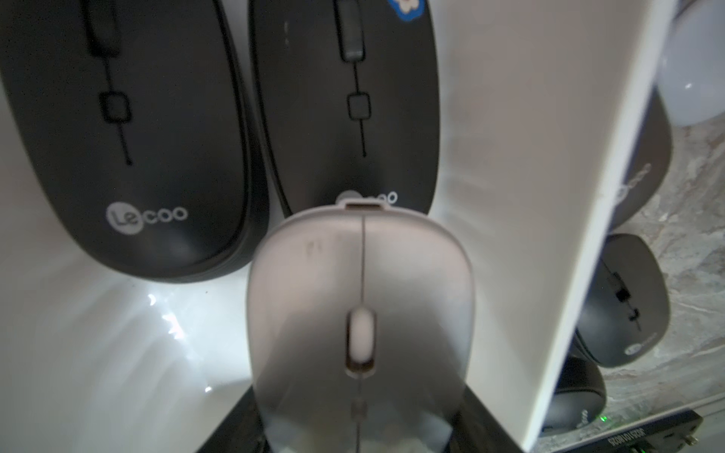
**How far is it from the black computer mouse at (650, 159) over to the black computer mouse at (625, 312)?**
9.2 cm

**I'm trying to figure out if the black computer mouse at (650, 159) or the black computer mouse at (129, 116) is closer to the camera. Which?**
The black computer mouse at (129, 116)

